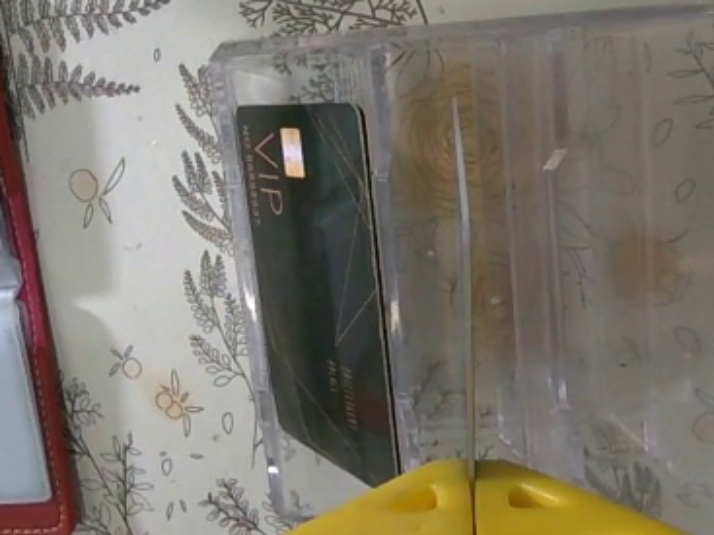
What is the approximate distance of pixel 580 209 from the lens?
182 millimetres

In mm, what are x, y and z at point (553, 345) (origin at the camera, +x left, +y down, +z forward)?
(-50, 20, 192)

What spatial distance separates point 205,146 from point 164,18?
3.4 centimetres

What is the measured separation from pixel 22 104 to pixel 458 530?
181 millimetres

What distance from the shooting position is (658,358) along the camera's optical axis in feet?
0.628

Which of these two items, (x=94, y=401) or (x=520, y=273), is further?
(x=94, y=401)

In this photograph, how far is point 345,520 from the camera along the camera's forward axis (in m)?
0.077

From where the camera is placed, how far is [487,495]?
3.17 inches

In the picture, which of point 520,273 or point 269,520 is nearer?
point 520,273

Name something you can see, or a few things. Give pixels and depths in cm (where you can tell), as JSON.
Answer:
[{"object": "thin card", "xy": [469, 288], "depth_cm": 18.7}, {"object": "black card", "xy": [318, 286]}, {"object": "clear box", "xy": [652, 228]}]

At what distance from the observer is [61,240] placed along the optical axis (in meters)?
0.218

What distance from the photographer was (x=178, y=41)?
19.7cm

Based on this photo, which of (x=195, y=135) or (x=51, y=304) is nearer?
(x=195, y=135)

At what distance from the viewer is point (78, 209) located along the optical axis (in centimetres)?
21.5

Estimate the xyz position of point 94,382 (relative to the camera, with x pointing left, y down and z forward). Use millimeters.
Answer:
(73, 32, 228)

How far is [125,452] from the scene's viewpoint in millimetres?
233

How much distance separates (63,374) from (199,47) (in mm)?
101

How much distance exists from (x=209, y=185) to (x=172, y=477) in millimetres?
87
